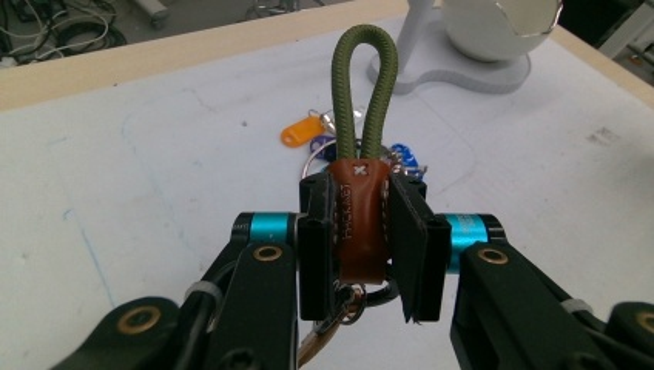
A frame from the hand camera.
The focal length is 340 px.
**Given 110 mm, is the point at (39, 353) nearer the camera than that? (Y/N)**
N

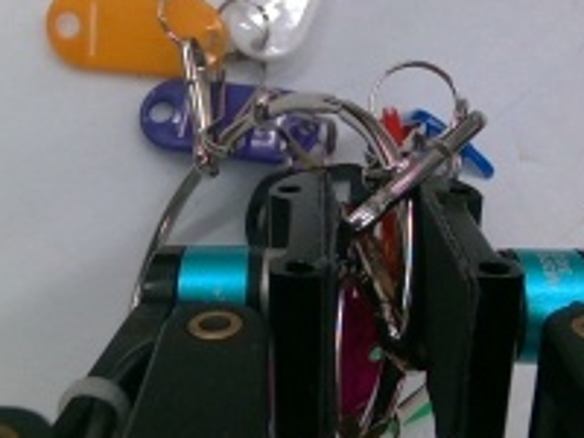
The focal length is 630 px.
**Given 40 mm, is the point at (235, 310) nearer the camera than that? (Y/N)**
N

